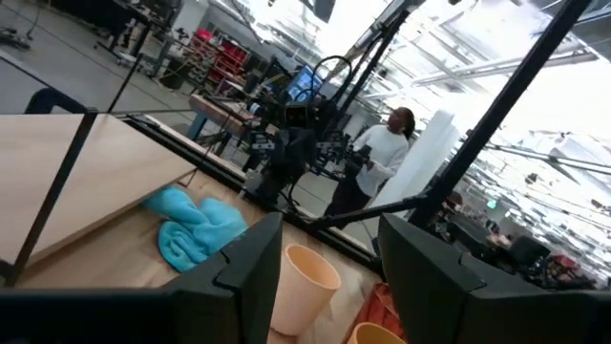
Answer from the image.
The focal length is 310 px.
Is the point at column 438, row 246 less than 110 mm from the camera? Answer yes or no.
Yes
camera to the point at column 288, row 252 distance pls
A rough figure will do.
421 mm
From this vantage point, how far off is the point at column 169, row 136? A rough figure will do.
794 mm
Would the point at column 232, row 268 be farther from the viewpoint than the point at column 475, row 84? Answer yes or no.
No
Along the viewing direction, how far away is the point at column 53, row 202? A rough figure will do.
219 mm
